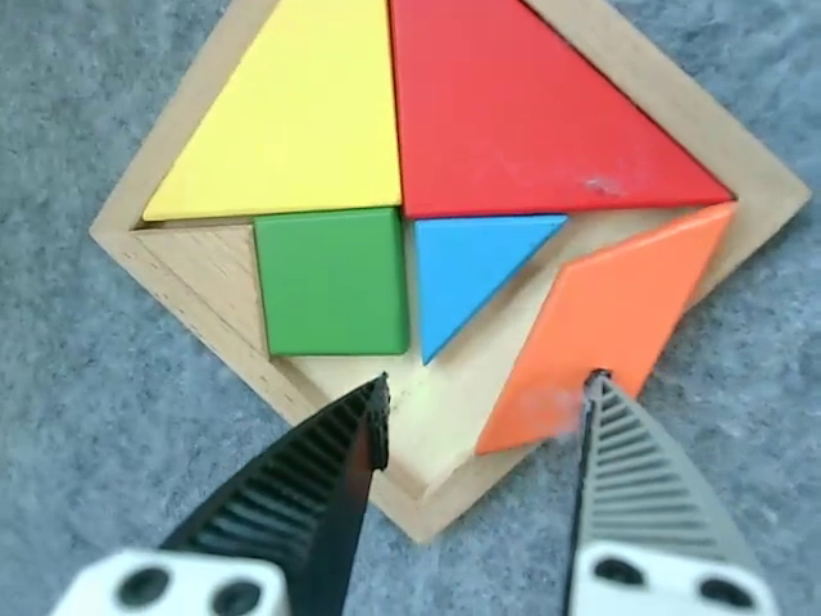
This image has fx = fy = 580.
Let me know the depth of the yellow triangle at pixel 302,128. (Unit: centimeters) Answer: 13.3
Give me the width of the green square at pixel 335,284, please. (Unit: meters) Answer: 0.036
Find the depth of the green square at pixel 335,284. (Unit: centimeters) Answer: 13.9
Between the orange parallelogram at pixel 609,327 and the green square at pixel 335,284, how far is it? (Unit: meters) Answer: 0.063
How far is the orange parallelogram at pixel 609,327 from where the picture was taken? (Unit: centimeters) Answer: 12.3
